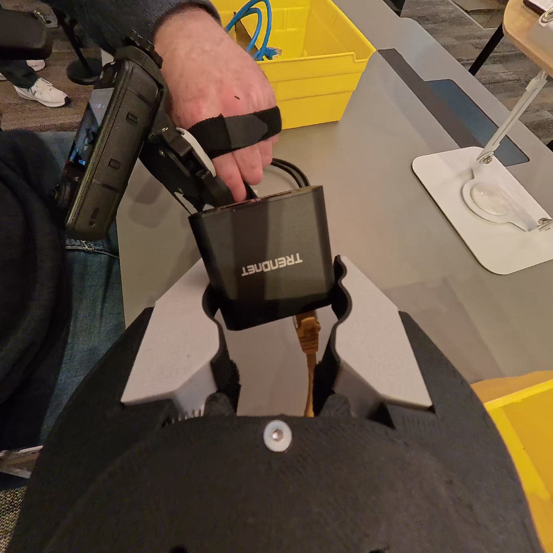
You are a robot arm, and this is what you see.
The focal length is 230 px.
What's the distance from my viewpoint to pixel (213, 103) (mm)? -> 170mm
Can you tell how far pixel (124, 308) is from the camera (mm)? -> 257mm
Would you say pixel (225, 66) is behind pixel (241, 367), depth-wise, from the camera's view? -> no
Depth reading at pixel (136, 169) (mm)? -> 336mm
